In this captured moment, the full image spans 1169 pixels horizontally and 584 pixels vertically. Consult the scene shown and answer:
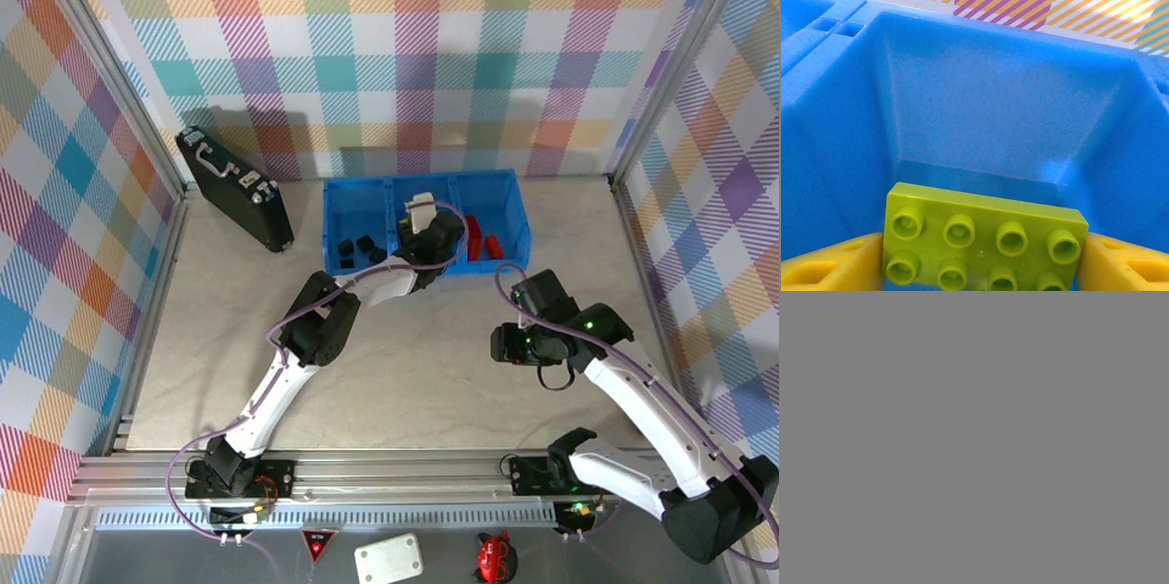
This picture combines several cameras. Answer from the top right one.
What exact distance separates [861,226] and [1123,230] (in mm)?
138

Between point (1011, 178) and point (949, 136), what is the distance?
0.196ft

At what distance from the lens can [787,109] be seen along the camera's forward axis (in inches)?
3.03

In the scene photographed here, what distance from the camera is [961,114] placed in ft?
0.556

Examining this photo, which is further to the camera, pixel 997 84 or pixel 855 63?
pixel 997 84

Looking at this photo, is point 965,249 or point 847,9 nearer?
point 965,249

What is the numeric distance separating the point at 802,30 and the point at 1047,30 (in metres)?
0.205

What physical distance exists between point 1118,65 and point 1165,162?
5.9cm

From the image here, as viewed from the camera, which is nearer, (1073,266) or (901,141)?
(1073,266)

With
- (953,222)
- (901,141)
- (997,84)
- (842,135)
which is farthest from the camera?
(901,141)

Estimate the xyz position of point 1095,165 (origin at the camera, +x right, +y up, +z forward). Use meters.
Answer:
(0.074, -0.012, 0.159)

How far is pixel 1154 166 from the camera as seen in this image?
10.9cm

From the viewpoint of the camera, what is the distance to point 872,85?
0.447 ft

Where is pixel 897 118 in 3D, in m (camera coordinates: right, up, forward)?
(-0.052, 0.018, 0.176)

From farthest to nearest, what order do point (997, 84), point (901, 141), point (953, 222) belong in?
point (901, 141), point (997, 84), point (953, 222)

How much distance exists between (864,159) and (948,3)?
17.8cm

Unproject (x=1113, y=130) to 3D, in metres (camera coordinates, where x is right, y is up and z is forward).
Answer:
(0.078, 0.008, 0.145)

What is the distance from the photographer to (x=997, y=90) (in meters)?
0.155

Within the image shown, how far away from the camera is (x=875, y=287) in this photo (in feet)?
0.270

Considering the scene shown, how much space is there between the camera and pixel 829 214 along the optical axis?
0.363 feet

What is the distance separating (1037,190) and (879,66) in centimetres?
13.8

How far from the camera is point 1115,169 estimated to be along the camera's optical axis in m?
0.136

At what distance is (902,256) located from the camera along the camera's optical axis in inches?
3.19
